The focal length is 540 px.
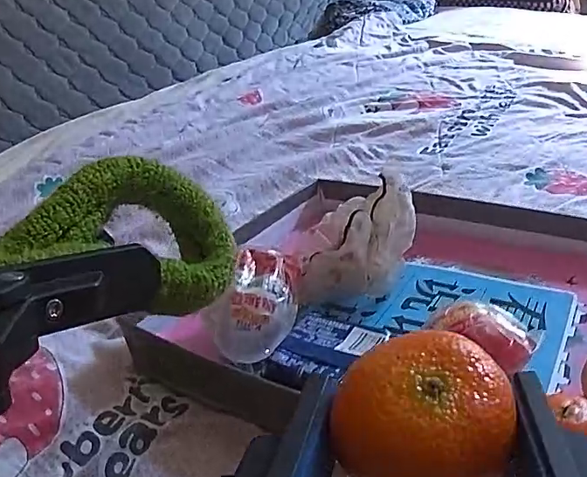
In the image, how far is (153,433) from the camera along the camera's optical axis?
25.9 centimetres

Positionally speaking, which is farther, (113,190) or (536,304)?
(536,304)

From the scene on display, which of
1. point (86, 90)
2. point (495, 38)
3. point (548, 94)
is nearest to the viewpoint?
point (548, 94)

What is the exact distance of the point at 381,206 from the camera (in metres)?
0.334

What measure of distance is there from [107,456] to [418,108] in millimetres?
557

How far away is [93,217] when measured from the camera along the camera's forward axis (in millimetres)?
155

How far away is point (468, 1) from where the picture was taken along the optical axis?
1761 millimetres

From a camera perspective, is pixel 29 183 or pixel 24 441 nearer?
pixel 24 441

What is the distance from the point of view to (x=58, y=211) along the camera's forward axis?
0.148 m

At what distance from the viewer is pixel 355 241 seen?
319 mm

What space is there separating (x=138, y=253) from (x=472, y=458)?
10.2 centimetres

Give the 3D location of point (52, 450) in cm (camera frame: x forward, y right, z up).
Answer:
(25.6, -13.7, -11.0)

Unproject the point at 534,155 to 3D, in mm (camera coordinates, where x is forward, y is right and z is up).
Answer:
(505, 243, 87)

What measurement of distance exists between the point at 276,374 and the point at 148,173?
12.6 cm

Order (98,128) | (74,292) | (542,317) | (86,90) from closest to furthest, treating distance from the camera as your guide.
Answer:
(74,292) < (542,317) < (98,128) < (86,90)

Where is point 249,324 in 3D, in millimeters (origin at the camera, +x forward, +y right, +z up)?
(278, -24, -44)

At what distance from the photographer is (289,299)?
298mm

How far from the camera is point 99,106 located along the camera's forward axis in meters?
0.876

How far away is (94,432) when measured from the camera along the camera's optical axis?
0.263 m

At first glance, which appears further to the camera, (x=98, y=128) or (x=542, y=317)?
(x=98, y=128)

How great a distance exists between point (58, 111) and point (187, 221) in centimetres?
75.9

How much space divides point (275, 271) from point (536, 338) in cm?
15.3

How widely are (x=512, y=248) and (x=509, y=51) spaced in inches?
26.28
